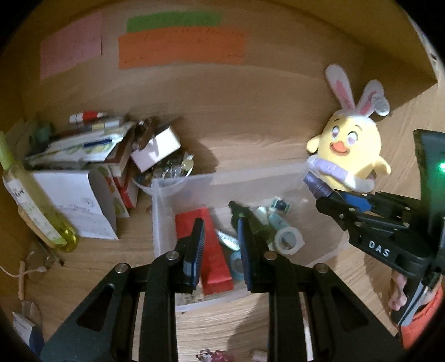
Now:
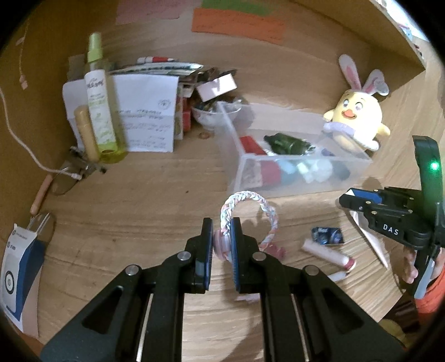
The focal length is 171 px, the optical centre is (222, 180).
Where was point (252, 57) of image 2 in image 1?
[204, 89]
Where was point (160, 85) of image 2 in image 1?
[76, 183]
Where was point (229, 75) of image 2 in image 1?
[169, 130]
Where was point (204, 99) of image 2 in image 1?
[142, 170]
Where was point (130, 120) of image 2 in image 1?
[68, 212]
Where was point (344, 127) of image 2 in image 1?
[333, 169]
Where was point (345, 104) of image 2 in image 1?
[335, 134]
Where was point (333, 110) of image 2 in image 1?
[318, 137]
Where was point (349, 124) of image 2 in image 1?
[339, 163]
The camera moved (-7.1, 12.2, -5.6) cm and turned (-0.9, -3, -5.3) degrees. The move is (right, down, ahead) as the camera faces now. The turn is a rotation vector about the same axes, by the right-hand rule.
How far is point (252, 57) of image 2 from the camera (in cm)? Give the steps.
In image 1: (204, 89)
Lens distortion: too large to triangulate
Depth by eye: about 31.2 cm
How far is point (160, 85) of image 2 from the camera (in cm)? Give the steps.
In image 1: (76, 183)
Lens distortion: too large to triangulate
Depth by eye: about 20.6 cm
